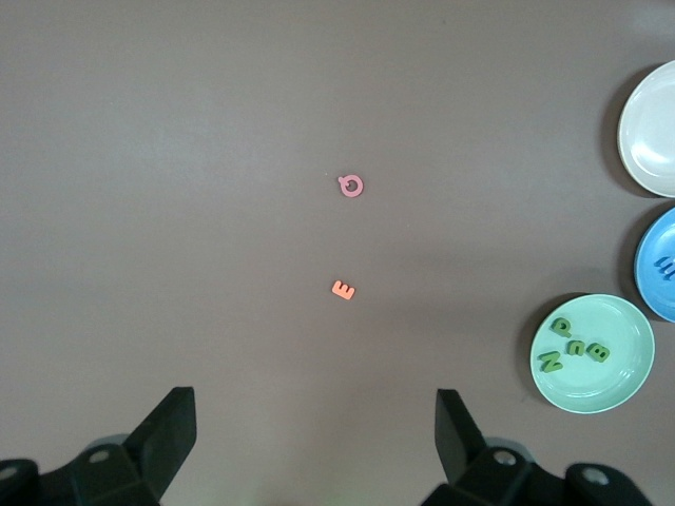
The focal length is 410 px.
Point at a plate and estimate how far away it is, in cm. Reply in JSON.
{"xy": [592, 382], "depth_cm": 67.3}
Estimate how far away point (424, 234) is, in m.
0.634
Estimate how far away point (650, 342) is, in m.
0.641
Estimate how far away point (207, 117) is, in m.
0.600
